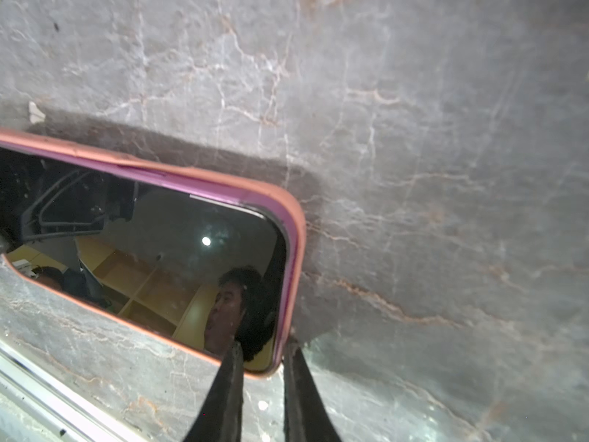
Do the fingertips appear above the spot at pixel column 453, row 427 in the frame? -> yes
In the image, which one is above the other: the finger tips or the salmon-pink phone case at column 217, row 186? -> the salmon-pink phone case at column 217, row 186
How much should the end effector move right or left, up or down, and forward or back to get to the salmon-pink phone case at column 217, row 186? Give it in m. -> 0.012 left / 0.060 up / 0.009 forward
